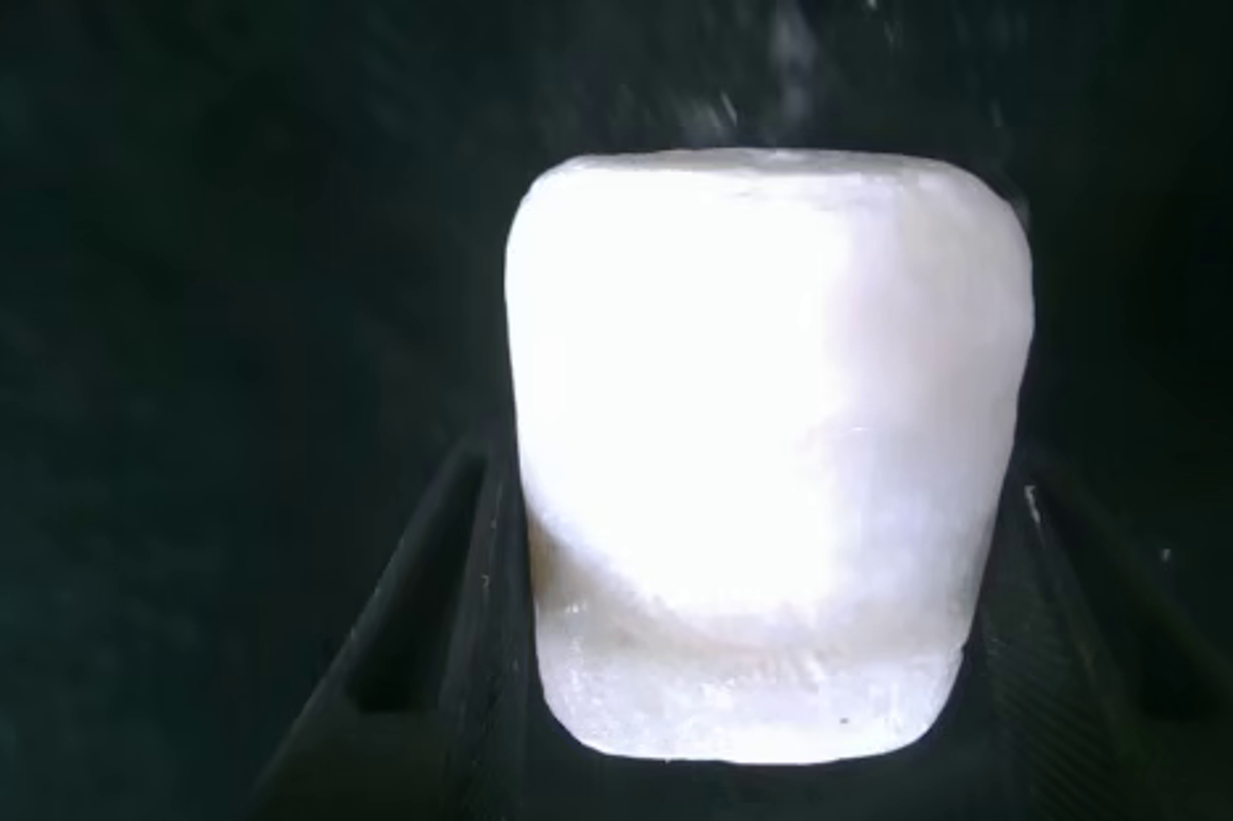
How wide is the white soap-like block where the fingers would close on it? Give it in millimetres. Return JSON.
Answer: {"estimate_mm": 64}
What's the camera's distance to the white soap-like block? Give it in millimetres. Return JSON.
Answer: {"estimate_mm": 100}
